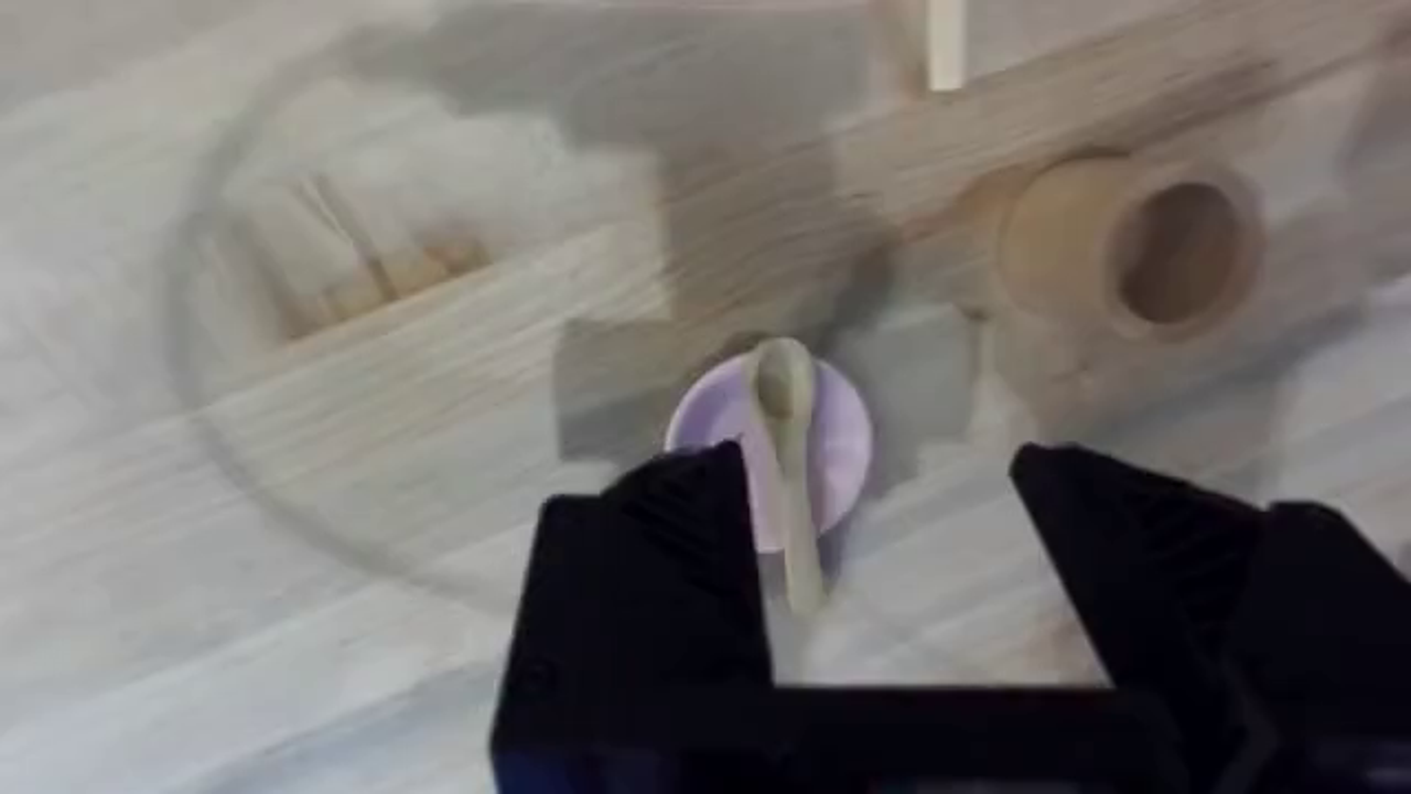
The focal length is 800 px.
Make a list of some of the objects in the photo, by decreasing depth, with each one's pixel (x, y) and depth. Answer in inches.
pink plate: [713, 411]; 11.5 in
brown cup: [1129, 248]; 11.2 in
beige spoon: [779, 373]; 11.1 in

